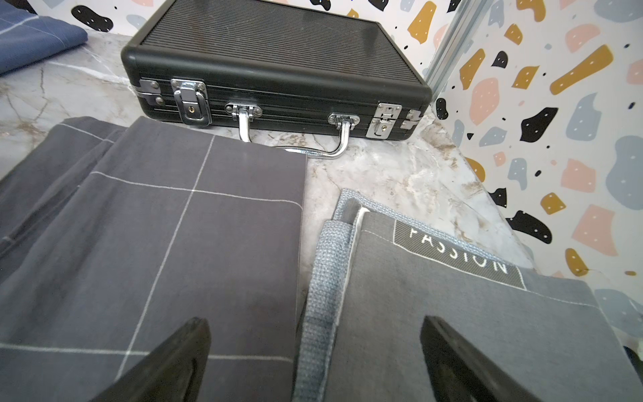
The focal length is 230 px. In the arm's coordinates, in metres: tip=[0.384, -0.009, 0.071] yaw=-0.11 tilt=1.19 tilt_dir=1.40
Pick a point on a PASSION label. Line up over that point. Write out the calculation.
PASSION label: at (458, 256)
Going straight down, the gripper lands at: (306, 349)
Error right in the image ≈ 0.127 m
Error up in the image ≈ 0.068 m
Image right, in the arm's axes = (cos(yaw), sin(yaw)) = (cos(-0.11), sin(-0.11)) = (0.994, -0.110)
Image up, in the arm's axes = (-sin(yaw), cos(yaw)) = (0.110, 0.994)
Move = error right * image right + error up * image up = 0.127 * (0.994, -0.110) + 0.068 * (0.110, 0.994) = (0.134, 0.054) m
Target = tip + move = (0.384, -0.009) + (0.134, 0.054) = (0.518, 0.045) m
Distance to move = sqrt(0.134^2 + 0.054^2) = 0.144 m
Already lined up (within 0.02 m)? 0.144 >= 0.02, so no
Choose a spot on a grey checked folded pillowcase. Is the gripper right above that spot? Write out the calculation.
Grey checked folded pillowcase: at (174, 243)
Going straight down, the gripper lands at: (306, 349)
Error right in the image ≈ -0.085 m
Error up in the image ≈ 0.046 m
Image right, in the arm's axes = (cos(yaw), sin(yaw)) = (cos(-0.11), sin(-0.11)) = (0.994, -0.110)
Image up, in the arm's axes = (-sin(yaw), cos(yaw)) = (0.110, 0.994)
Move = error right * image right + error up * image up = -0.085 * (0.994, -0.110) + 0.046 * (0.110, 0.994) = (-0.079, 0.055) m
Target = tip + move = (0.384, -0.009) + (-0.079, 0.055) = (0.305, 0.046) m
Distance to move = sqrt((-0.079)^2 + 0.055^2) = 0.096 m
Lined up (within 0.02 m)? 0.096 >= 0.02, so no
